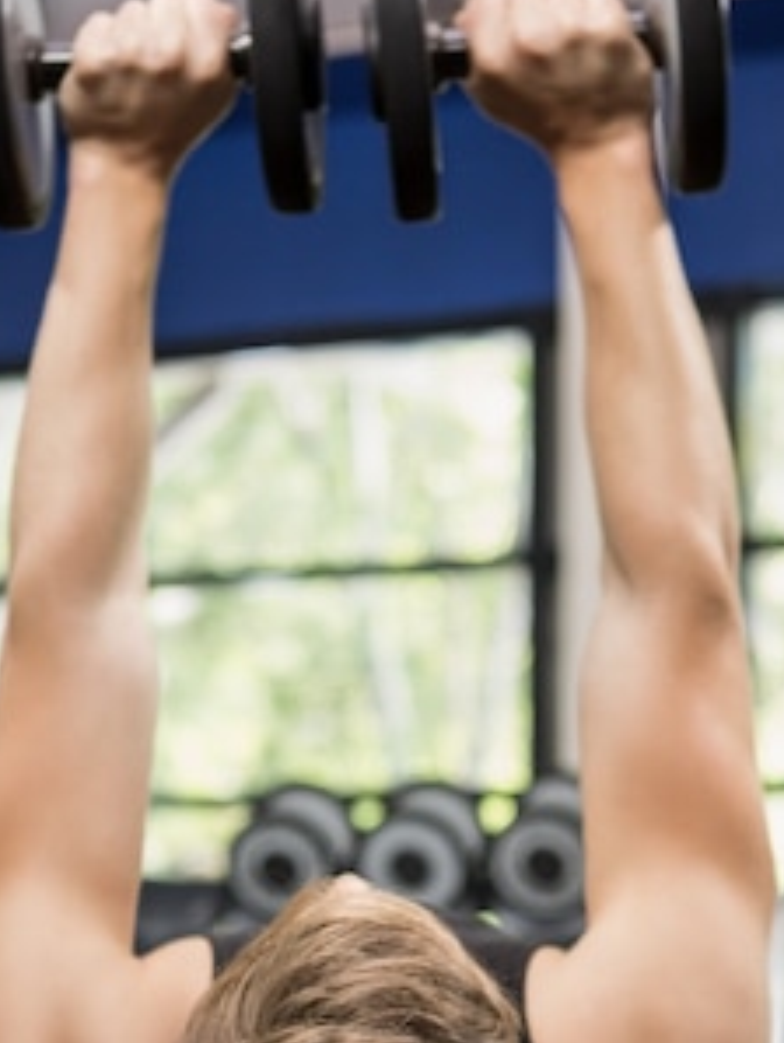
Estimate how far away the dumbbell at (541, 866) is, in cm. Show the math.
Endpoints: (543, 777), (543, 937)
True size: about 24.1 cm
Size in the image = 937 - 777 = 160 px
Focal length: about 2720 px
Depth = focal length * true size / size in the image = 2720 * 24.1 / 160 = 409.7 cm
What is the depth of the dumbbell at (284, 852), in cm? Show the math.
Endpoints: (271, 791), (271, 915)
True size: about 19.2 cm
Size in the image = 915 - 791 = 124 px
Depth = focal length * true size / size in the image = 2720 * 19.2 / 124 = 421.2 cm
